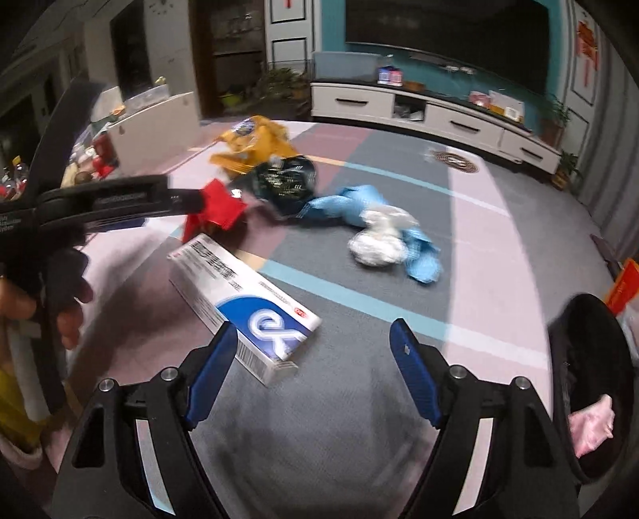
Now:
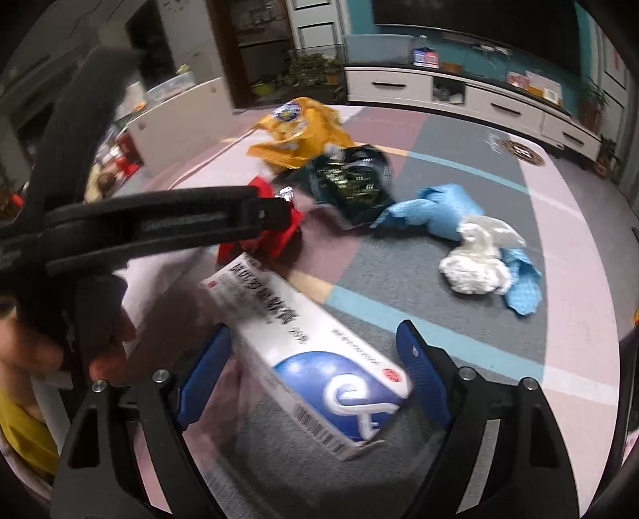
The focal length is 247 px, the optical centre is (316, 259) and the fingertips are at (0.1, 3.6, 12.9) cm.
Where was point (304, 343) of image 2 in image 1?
[238, 290]
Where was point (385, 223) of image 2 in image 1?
[308, 214]
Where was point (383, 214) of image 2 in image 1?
[306, 207]
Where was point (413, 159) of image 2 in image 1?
[348, 168]
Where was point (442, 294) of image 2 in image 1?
[351, 265]
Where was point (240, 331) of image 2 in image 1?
[193, 285]
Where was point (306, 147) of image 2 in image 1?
[255, 157]
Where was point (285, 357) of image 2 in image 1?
[224, 299]
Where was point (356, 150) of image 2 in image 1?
[290, 159]
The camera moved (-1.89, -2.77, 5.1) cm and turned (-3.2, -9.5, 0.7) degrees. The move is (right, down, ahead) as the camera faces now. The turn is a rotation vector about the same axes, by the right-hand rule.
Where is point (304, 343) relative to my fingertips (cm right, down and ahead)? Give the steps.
In image 1: (238, 290)
Lens distortion: small
With the camera's turn undone = (238, 290) rotated by (3.2, 9.5, -0.7) degrees = (282, 276)
Shift in y = 276 - 343 = -67 px
Pixels from centre = 276 - 259 = 17 px
Depth = (focal length * move down - pixels from centre * move ahead) / shift = (247 * (-2.77) - 17 * 5.1) / (-67) = (-684.19 - 86.7) / (-67) = -770.89 / (-67) = 11.5 cm
Right of the camera: about -0.6 cm
Down from the camera: about 4.1 cm
Offset = (right, down, depth) - fingertips = (-0.6, 4.1, 11.5) - (0.1, 3.6, 12.9) = (-0.7, 0.5, -1.4) cm
Between the fingers? yes
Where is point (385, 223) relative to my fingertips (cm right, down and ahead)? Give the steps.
In image 1: (308, 214)
Lens distortion: too large to triangulate
Depth: about 16.0 cm
Right of the camera = (x - centre x) * depth / focal length = (385 - 316) * 16.0 / 247 = 4.5 cm
Down from the camera = (y - centre y) * depth / focal length = (223 - 259) * 16.0 / 247 = -2.3 cm
Offset = (right, down, depth) - fingertips = (4.5, -2.3, 16.0) - (0.1, 3.6, 12.9) = (4.4, -5.9, 3.1) cm
Between the fingers? no
